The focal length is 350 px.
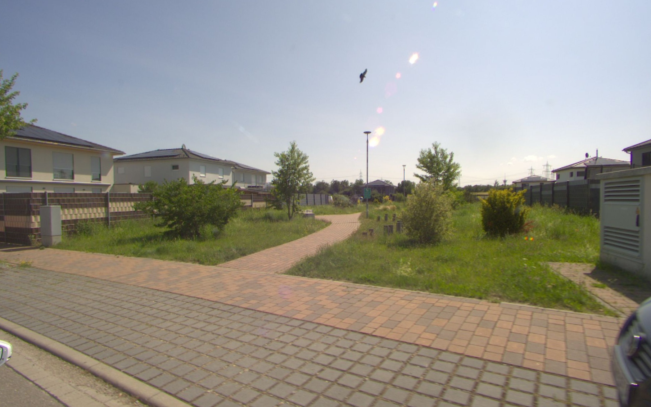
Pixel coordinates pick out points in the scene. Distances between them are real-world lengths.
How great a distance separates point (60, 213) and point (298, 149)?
41.1ft

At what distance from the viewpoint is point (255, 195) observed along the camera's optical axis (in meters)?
27.8

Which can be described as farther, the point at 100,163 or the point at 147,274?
the point at 100,163

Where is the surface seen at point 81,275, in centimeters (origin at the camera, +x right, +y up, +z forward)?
(-496, -142, 718)

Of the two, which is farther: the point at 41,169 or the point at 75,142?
the point at 75,142

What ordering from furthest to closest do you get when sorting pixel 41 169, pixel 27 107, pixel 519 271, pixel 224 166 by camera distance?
1. pixel 224 166
2. pixel 41 169
3. pixel 27 107
4. pixel 519 271

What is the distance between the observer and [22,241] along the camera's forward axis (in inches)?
506

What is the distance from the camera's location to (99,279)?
6.80 meters

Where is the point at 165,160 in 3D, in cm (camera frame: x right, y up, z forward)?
(-1856, 478, 4101)

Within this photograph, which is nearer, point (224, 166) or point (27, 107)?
point (27, 107)

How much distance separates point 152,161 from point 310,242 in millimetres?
36292

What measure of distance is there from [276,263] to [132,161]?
41.0m

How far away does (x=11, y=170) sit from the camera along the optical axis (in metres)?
25.3

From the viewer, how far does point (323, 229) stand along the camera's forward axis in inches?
640

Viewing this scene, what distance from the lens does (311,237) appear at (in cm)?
1307

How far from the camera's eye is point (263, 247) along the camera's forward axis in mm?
10238

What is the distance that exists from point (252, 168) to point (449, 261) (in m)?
54.5

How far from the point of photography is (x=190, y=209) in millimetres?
12129

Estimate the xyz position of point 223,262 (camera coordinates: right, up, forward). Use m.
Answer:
(-2.38, -1.32, 8.20)

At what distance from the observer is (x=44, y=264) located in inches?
334

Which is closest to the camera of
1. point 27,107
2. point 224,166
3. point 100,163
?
point 27,107

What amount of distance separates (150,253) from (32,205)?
656 centimetres

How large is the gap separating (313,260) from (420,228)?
399cm
